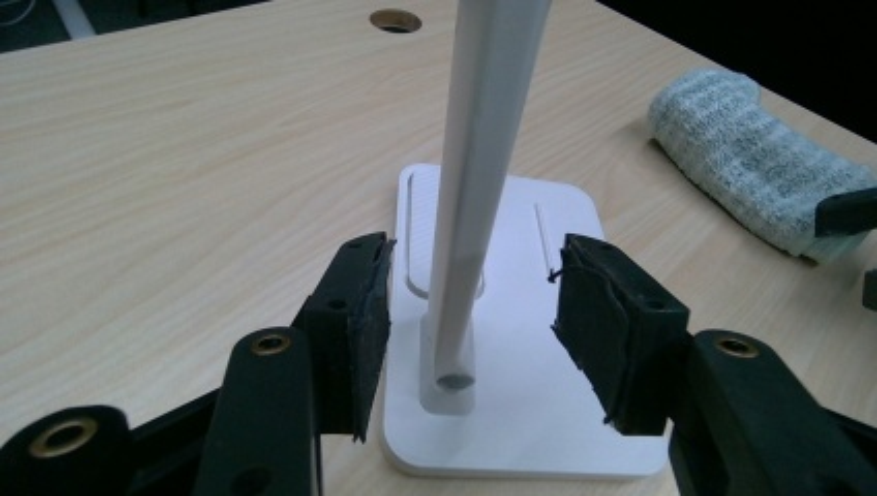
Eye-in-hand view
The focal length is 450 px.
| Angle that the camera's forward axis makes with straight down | 39 deg |
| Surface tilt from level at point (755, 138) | 51 deg |
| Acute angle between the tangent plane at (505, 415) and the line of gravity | 87 deg |
